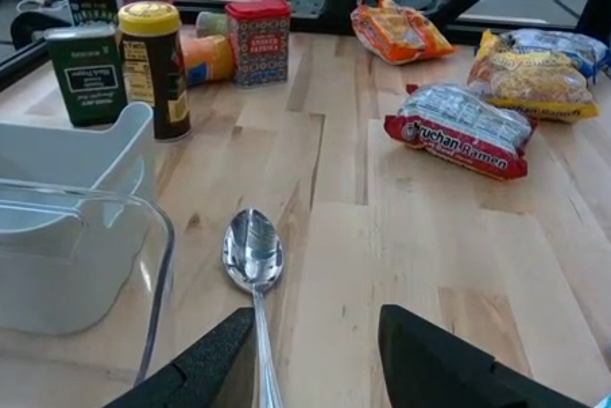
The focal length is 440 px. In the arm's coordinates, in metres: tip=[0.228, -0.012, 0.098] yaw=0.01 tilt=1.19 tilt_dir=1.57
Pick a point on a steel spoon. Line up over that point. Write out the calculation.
Steel spoon: at (251, 257)
Going straight down, the gripper lands: below the picture
Error right in the picture ~ -0.025 m
Error up in the picture ~ 0.130 m
Picture right, in the arm's axes = (cos(yaw), sin(yaw)) = (cos(0.01), sin(0.01)) = (1.000, 0.010)
Picture up, in the arm's axes = (-sin(yaw), cos(yaw)) = (-0.010, 1.000)
Move = error right * picture right + error up * picture up = -0.025 * (1.000, 0.010) + 0.130 * (-0.010, 1.000) = (-0.026, 0.130) m
New position = tip + move = (0.228, -0.012) + (-0.026, 0.130) = (0.202, 0.118) m
Length of the move = sqrt((-0.026)**2 + 0.130**2) = 0.133 m
Already lined up (within 0.02 m)? 0.133 >= 0.02, so no
